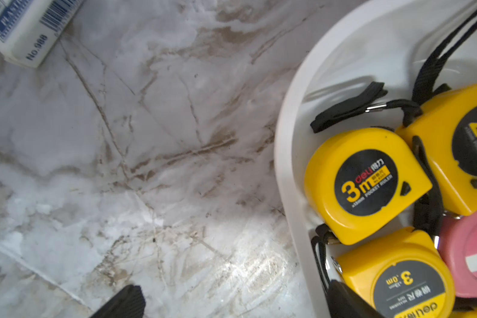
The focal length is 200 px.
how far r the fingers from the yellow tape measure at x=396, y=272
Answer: approximately 4 inches
